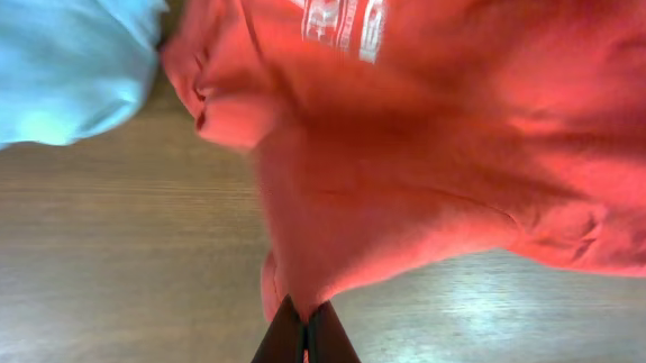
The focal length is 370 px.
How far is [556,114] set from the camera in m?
0.325

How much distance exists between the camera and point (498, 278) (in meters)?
0.346

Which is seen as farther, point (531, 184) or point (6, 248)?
point (531, 184)

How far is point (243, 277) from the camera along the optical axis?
288mm

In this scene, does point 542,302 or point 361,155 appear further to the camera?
point 542,302

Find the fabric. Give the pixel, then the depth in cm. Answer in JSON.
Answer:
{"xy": [456, 126], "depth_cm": 31.0}

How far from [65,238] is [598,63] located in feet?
1.488

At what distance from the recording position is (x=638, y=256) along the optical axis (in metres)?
0.359

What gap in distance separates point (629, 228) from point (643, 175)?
0.052m

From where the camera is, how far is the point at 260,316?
0.960 feet

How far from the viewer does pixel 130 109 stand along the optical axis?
0.240 m

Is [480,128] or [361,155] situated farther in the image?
[480,128]

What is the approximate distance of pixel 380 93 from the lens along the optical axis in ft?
0.968

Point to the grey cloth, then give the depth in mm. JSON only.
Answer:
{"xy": [41, 57], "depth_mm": 181}

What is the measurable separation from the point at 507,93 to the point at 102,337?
0.377 m

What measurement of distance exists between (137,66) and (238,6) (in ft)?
0.277

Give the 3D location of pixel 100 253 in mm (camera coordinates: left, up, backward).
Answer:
(164, -53, -262)

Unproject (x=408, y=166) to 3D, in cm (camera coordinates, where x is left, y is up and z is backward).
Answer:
(-6.7, 1.1, -29.1)

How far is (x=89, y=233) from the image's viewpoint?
259mm
